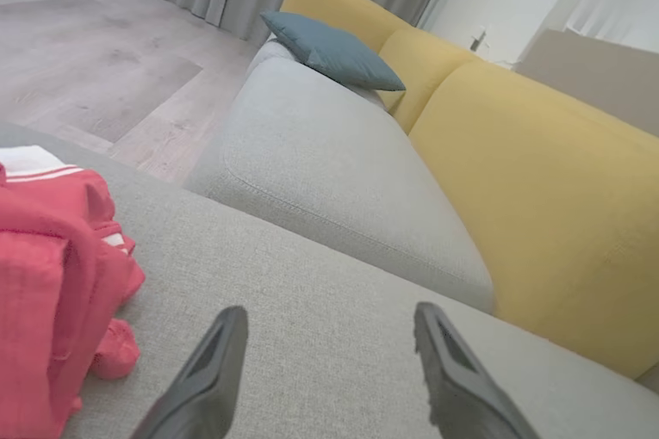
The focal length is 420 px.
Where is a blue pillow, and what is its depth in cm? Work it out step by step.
Pixel: (333, 52)
Endpoints: (261, 13), (403, 90)
Span in the image = √((403 − 261)² + (90 − 13)²) = 162 px
True span ≈ 65.4 cm
Depth = focal length × true span / span in the image = 420 × 65.4 / 162 = 169.6 cm
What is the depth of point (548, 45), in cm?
155.3
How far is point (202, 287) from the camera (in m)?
0.319
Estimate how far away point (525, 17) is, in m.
1.745
